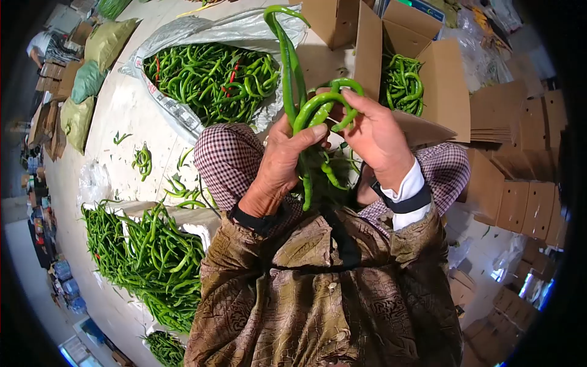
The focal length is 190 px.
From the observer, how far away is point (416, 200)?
0.711 ft

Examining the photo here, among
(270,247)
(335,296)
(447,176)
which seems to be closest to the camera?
(335,296)

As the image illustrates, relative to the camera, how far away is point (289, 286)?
0.835 ft

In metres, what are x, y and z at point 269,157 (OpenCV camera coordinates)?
(-0.023, -0.021, 0.255)

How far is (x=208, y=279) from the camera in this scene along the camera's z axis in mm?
265

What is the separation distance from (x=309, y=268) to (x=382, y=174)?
21.5 centimetres

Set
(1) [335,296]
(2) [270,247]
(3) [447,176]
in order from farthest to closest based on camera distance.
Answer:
(2) [270,247], (3) [447,176], (1) [335,296]

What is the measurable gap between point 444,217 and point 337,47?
0.855 meters

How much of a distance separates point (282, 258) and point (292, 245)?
0.034m

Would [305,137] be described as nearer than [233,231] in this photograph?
Yes

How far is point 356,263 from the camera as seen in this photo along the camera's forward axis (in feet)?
0.995

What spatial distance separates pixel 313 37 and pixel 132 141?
1157 mm

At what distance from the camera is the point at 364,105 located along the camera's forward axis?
20.3 cm

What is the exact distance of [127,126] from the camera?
84.9cm

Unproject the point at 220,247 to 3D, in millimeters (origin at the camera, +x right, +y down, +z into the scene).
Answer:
(-115, 128, 292)

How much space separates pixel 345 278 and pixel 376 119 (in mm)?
233

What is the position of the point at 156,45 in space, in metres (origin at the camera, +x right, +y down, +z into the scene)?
(-0.543, -0.533, 0.502)

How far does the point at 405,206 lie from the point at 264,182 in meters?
0.205

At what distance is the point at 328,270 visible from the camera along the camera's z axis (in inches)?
12.22

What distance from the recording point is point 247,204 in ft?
0.909

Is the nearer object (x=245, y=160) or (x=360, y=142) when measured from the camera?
(x=360, y=142)

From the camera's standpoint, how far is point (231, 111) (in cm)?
65.4
